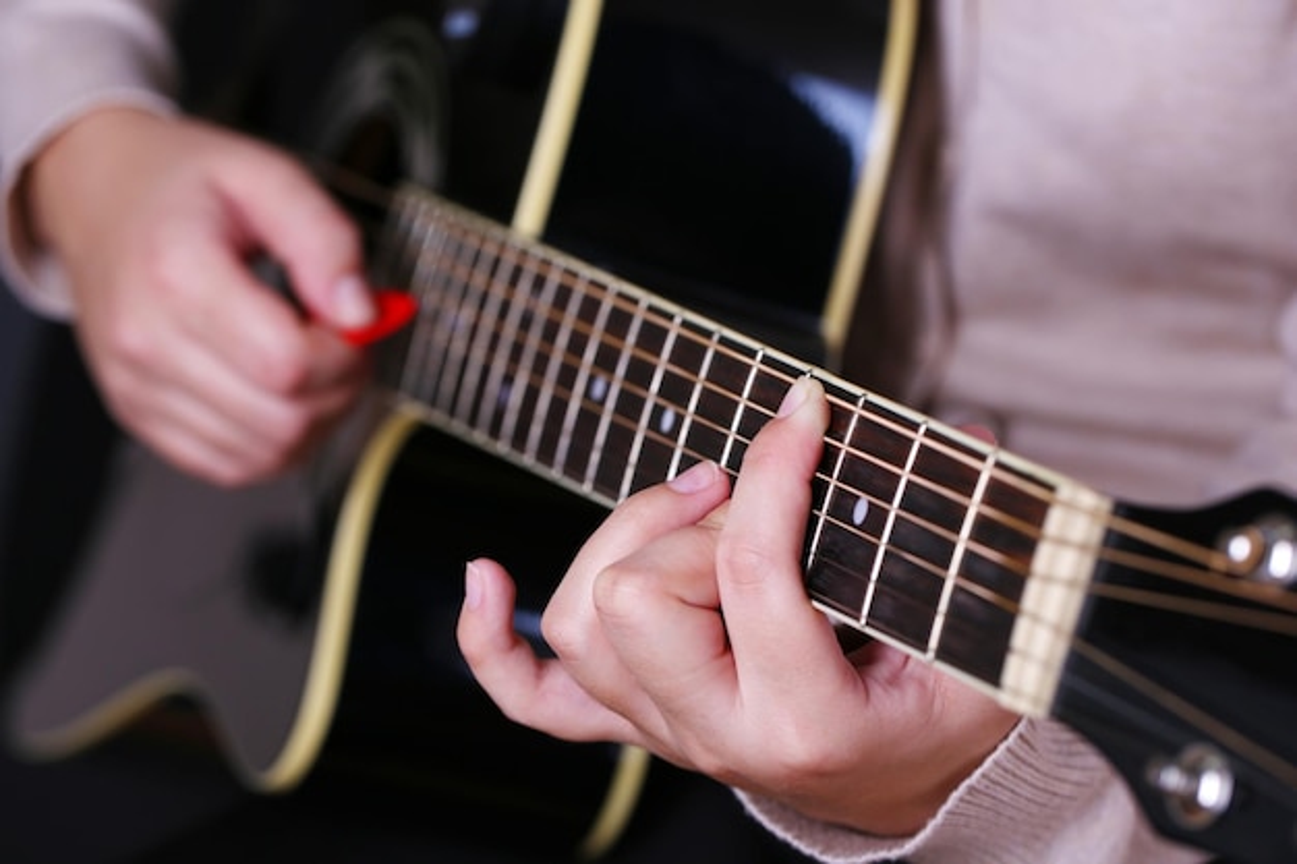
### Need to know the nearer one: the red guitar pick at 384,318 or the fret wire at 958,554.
the fret wire

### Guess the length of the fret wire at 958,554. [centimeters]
4.1cm

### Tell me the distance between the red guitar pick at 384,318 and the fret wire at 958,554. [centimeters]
27.0cm

